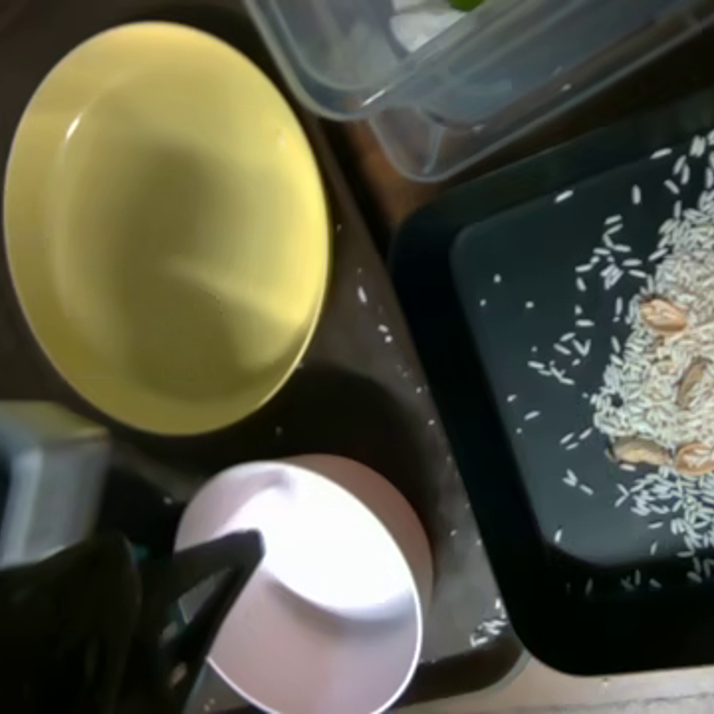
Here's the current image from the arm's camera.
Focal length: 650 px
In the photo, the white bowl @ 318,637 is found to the left of the gripper.
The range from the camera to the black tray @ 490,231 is 10.2 inches.
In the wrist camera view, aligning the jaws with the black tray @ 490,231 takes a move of 0.7 inches to the right and 0.3 inches up.
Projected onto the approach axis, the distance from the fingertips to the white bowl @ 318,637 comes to 6.0 inches.
